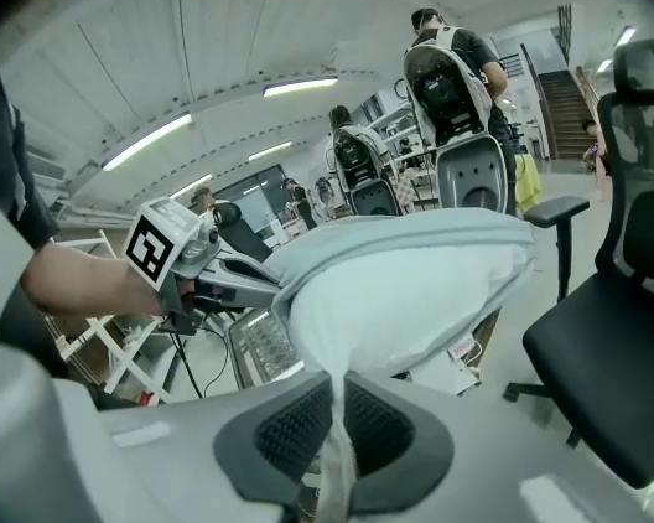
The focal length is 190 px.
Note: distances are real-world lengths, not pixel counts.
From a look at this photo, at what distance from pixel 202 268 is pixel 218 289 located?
30mm

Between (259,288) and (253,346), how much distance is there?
33.5 cm

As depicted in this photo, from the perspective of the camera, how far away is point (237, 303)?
0.195 m

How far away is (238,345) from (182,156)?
4.283 meters

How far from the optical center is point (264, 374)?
1.120 ft

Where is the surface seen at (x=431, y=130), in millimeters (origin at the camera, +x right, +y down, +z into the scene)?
(485, -639, 732)

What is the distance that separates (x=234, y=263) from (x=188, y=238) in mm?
71

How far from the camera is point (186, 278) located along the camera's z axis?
6.45 inches

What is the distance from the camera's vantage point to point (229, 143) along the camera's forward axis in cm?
355.4

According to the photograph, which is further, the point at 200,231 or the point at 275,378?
the point at 275,378

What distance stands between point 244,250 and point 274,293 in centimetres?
110.8

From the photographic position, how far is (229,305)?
0.195m

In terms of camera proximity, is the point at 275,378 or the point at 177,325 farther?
the point at 275,378

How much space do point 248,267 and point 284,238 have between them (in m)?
5.962

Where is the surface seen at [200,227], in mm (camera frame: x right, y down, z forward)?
(-154, -44, 206)

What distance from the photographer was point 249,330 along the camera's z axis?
1.744ft

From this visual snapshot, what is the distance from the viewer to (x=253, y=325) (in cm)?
54.5

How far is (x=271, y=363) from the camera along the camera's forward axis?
366 millimetres

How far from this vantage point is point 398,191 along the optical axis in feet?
7.989

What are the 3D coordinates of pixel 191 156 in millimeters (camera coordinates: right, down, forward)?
(-2771, -2185, 3180)
